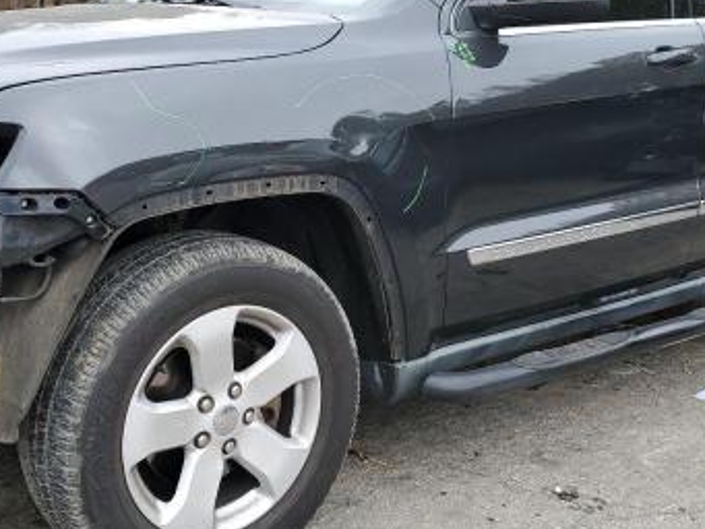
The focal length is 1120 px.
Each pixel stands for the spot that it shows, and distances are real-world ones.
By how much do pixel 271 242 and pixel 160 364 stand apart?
1.83 feet

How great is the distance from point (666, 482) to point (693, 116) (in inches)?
46.5

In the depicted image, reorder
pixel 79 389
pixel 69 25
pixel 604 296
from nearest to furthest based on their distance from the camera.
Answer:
pixel 79 389
pixel 69 25
pixel 604 296

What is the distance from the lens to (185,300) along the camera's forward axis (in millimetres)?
2479

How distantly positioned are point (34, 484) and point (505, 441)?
68.8 inches

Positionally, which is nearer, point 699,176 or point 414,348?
point 414,348

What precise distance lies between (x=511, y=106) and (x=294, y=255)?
73 centimetres

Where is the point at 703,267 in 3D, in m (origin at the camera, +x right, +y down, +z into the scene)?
(1.25, 0.01, 4.04)

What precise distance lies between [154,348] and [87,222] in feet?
1.08

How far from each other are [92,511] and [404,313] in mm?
977

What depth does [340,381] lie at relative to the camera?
281cm

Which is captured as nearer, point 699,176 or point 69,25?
point 69,25

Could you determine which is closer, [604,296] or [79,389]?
[79,389]

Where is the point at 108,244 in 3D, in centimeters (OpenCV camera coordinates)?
(-53, -4, 241)

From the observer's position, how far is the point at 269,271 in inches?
103

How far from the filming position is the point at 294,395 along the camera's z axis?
2800 millimetres

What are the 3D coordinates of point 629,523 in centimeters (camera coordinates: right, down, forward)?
(77, 72, 318)

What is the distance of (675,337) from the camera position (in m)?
3.84

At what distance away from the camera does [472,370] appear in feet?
10.5

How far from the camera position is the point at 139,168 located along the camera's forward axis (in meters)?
2.38

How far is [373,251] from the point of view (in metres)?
2.86

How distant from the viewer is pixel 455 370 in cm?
318

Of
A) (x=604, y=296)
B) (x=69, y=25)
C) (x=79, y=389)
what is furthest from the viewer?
(x=604, y=296)
